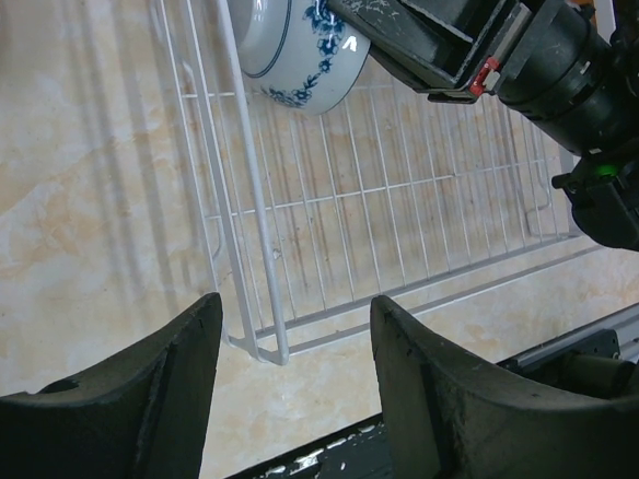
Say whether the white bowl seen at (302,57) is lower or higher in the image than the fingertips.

The white bowl seen at (302,57) is higher in the image.

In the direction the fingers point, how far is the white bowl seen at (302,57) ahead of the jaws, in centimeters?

That'd be 14.6 centimeters.

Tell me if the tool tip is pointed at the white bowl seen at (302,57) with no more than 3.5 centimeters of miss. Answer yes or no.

Yes.

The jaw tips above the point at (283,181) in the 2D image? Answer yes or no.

No.

